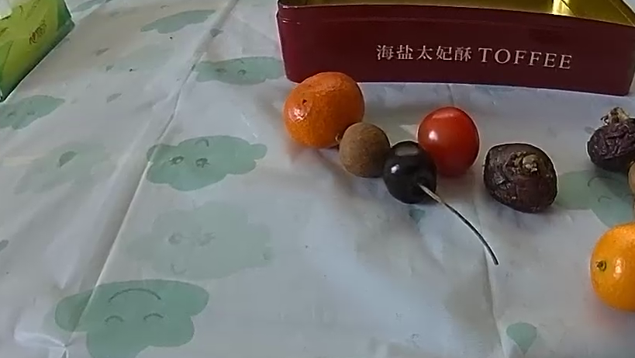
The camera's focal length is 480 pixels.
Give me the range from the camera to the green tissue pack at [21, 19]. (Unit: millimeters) roughly 338 millimeters
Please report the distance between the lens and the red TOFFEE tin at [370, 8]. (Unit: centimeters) roughly 24.2 centimeters
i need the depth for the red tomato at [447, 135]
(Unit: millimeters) roughly 207 millimeters
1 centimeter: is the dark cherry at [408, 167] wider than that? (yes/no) yes
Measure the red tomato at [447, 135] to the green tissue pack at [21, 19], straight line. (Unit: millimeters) roughly 402 millimeters
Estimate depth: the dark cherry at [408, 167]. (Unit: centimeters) roughly 19.8 centimeters
